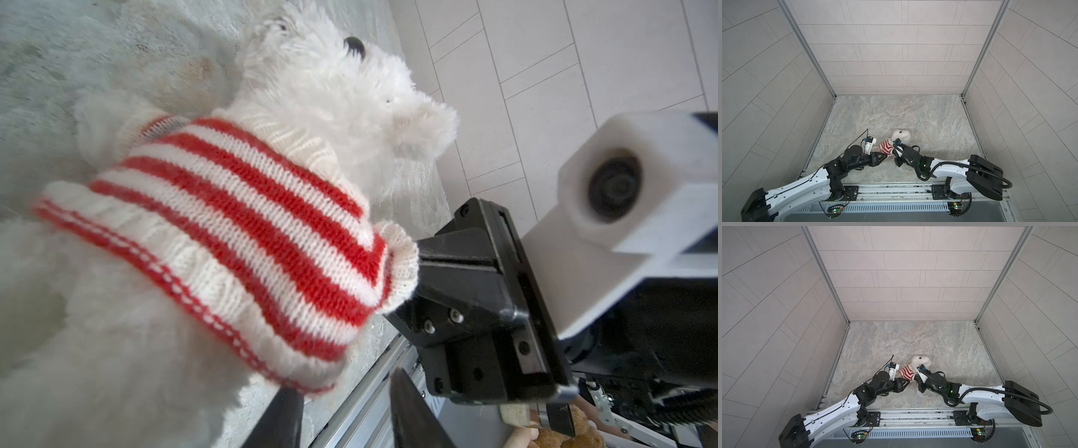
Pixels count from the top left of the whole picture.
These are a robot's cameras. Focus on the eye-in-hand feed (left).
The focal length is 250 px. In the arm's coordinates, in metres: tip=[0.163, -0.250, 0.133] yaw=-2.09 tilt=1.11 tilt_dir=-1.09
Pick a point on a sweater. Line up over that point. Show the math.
Sweater: pixel (233, 239)
Going straight down, the gripper lands at: (208, 369)
Error right in the picture ≈ -0.048 m, ignoring height (the point only appears right of the landing spot because of the viewpoint)
Error up in the picture ≈ 0.042 m
Picture right, in the arm's axes = (cos(yaw), sin(yaw)) = (cos(-2.09), sin(-2.09)) = (-0.496, -0.868)
Picture up, in the arm's axes = (-sin(yaw), cos(yaw)) = (0.868, -0.496)
Move = error right * picture right + error up * picture up = -0.048 * (-0.496, -0.868) + 0.042 * (0.868, -0.496) = (0.060, 0.021) m
New position = tip + move = (0.163, -0.250) + (0.060, 0.021) = (0.223, -0.229) m
Distance to move = sqrt(0.060^2 + 0.021^2) = 0.064 m
Lined up before moving (within 0.02 m)? 0.064 >= 0.02, so no
